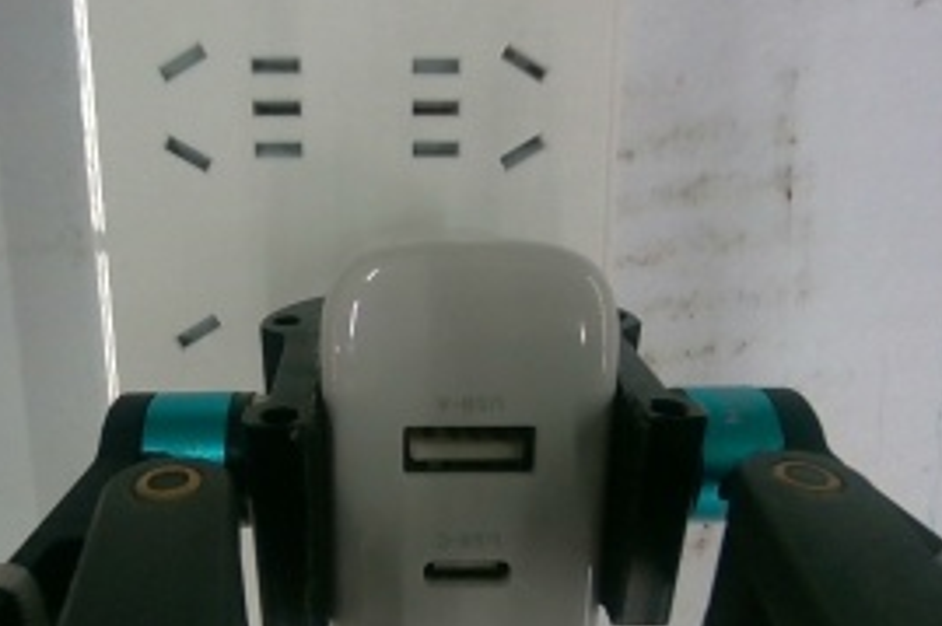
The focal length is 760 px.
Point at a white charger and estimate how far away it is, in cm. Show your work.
Pixel: (467, 323)
Opposite edges: (334, 472), (604, 472)
Apparent size = 604 - 334 = 270 px
True size ≈ 3.2 cm
Depth = focal length · true size / apparent size = 760 · 3.2 / 270 = 9.0 cm
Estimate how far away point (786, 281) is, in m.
0.162
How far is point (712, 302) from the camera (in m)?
0.162
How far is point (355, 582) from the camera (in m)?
0.094
